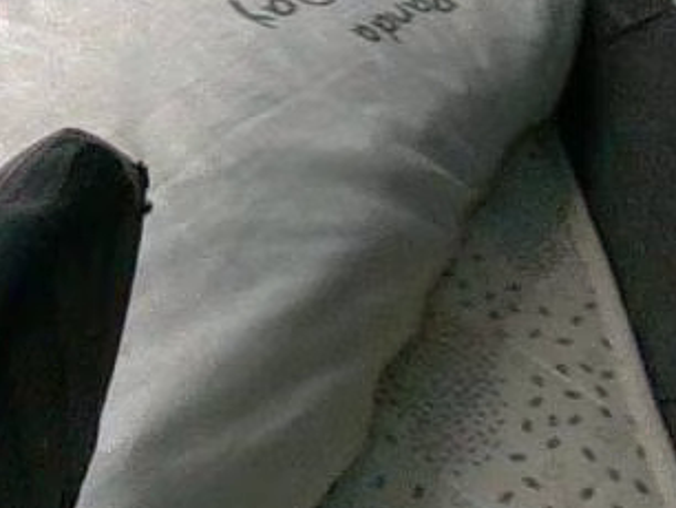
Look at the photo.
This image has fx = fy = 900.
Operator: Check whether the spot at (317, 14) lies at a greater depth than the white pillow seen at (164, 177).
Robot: Yes
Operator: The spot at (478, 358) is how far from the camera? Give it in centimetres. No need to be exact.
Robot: 51 cm
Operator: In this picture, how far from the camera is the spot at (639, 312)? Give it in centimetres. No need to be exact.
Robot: 52 cm
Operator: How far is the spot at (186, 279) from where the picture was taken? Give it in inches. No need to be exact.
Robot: 14 in
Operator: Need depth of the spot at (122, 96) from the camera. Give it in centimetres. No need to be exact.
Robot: 39 cm
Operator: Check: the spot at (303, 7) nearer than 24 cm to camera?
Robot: No
